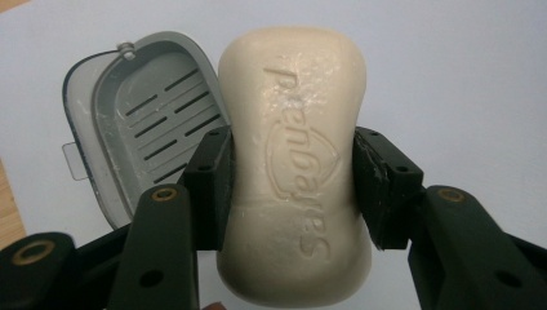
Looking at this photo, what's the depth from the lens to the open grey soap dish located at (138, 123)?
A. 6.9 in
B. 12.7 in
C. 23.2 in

A.

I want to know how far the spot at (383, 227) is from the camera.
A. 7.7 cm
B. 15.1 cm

A.

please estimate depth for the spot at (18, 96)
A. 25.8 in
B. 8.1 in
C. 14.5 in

B.

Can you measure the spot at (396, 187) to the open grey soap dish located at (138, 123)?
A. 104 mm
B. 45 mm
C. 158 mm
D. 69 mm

C.

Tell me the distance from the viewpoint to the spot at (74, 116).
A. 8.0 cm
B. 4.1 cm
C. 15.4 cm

C.

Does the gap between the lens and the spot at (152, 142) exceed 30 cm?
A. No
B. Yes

A.

